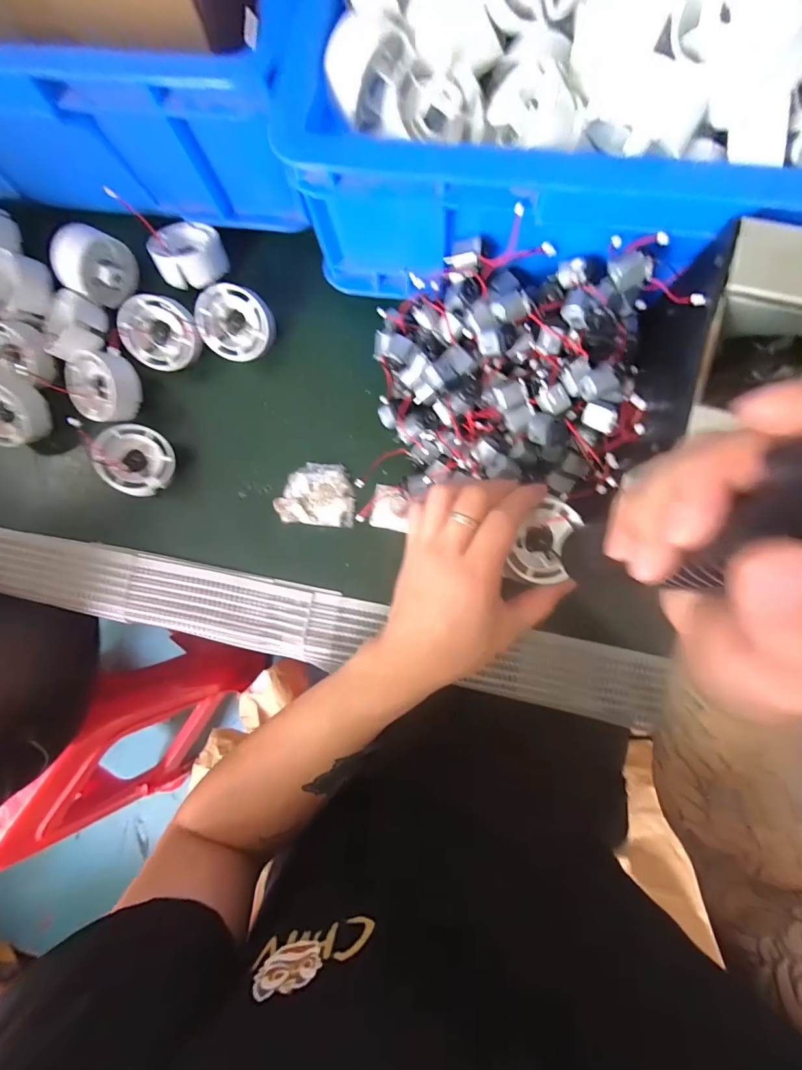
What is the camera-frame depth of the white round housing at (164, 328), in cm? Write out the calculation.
Edge pixels: (118, 334), (198, 334)
Real size across the line of sight ≈ 6.7 cm
Size in pixels = 198 − 118 = 80 px
Focal length ≈ 430 px
Distance from the camera = focal length × real size / size in pixels = 430 × 6.7 / 80 = 36.0 cm
